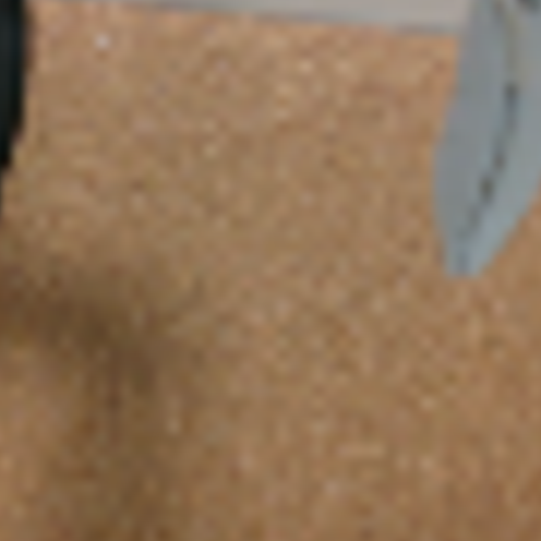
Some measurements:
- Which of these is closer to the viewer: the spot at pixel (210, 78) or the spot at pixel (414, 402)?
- the spot at pixel (414, 402)
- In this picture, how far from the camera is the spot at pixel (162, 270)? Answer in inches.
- 17.7 inches
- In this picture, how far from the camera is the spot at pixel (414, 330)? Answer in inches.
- 17.5 inches
